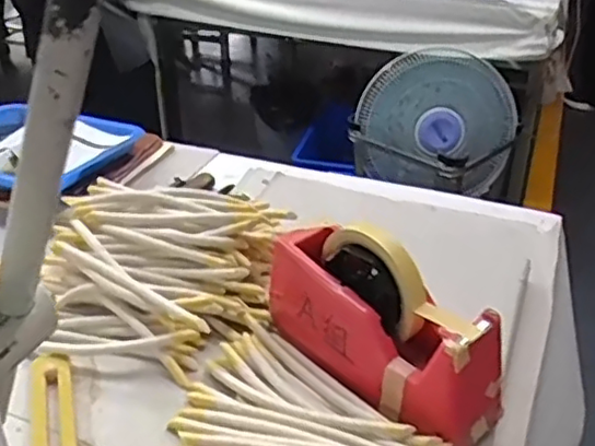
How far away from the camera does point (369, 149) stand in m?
1.729

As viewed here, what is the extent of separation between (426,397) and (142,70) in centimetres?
169.5

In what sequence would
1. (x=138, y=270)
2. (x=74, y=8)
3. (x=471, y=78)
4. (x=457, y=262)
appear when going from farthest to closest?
(x=471, y=78), (x=457, y=262), (x=138, y=270), (x=74, y=8)

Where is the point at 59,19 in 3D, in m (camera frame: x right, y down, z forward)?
(-0.076, -0.065, 0.213)

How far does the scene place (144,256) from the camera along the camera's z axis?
2.096 feet

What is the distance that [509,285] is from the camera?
0.839 metres

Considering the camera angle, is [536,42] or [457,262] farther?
[536,42]

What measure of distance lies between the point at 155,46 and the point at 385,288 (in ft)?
5.589

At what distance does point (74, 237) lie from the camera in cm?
65.0

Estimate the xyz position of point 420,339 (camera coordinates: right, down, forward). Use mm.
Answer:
(97, 92, 547)

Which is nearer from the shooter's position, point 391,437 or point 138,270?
point 391,437

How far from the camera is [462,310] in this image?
0.886 meters

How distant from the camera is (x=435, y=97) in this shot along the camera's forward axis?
1.745m

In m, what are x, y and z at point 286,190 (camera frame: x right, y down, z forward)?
(-0.015, -0.042, 0.884)

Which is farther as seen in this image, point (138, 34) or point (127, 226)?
point (138, 34)

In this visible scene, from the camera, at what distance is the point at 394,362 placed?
505mm

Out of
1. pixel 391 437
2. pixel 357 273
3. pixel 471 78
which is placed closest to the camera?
pixel 391 437

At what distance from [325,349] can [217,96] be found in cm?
233.4

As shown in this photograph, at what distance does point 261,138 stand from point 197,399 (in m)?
1.804

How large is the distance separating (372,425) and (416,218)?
401mm

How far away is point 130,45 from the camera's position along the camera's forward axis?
6.410ft

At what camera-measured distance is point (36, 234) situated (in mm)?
282

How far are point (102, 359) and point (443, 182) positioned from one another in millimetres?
1185
